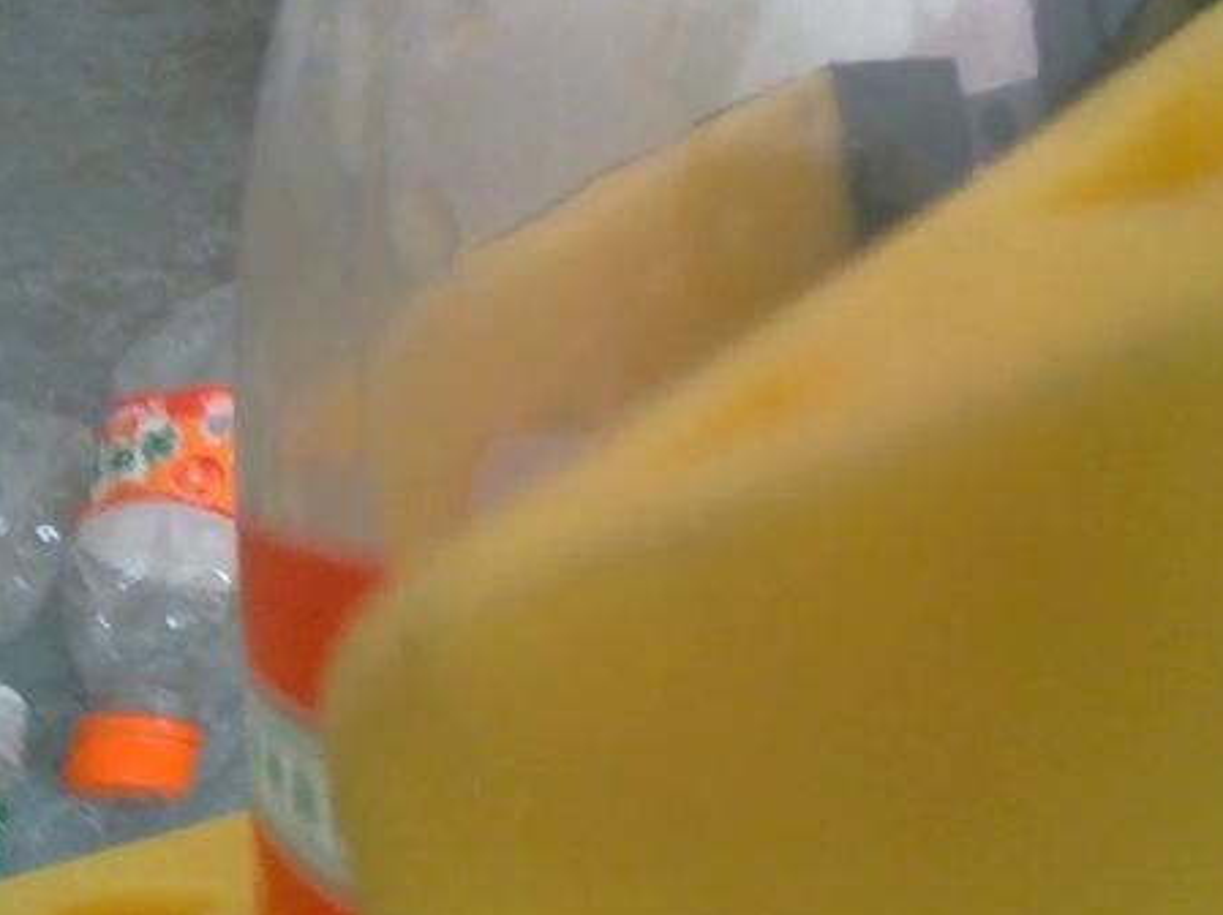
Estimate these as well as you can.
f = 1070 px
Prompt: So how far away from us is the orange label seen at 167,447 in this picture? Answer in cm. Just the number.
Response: 30.4

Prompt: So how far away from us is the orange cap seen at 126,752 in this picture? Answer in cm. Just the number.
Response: 27.4

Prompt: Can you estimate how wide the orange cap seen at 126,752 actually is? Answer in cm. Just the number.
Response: 2.0

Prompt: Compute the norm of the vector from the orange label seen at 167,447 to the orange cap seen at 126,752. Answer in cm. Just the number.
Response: 8.4

